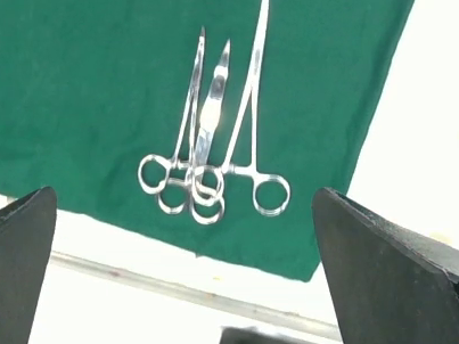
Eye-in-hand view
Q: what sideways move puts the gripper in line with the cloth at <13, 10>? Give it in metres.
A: left: 0.13 metres
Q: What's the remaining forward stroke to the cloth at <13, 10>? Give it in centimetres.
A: 20 centimetres
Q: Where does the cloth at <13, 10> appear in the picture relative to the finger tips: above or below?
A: above
